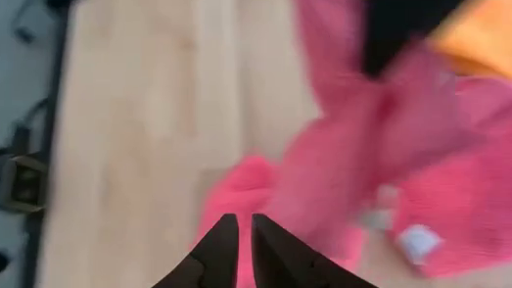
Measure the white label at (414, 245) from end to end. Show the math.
Real span: about 2.6 cm
Edges: (406, 255), (430, 228)
Apparent span = sqrt((430 - 406)^2 + (255 - 228)^2) = 36 px
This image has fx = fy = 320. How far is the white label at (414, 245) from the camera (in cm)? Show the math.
Depth = focal length * real span / apparent span = 320 * 2.6 / 36 = 23.1 cm
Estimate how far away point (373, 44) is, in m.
0.106
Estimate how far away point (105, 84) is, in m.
0.346
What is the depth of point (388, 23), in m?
0.100
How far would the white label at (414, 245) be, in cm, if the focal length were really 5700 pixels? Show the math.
Depth = focal length * real span / apparent span = 5700 * 2.6 / 36 = 411.7 cm
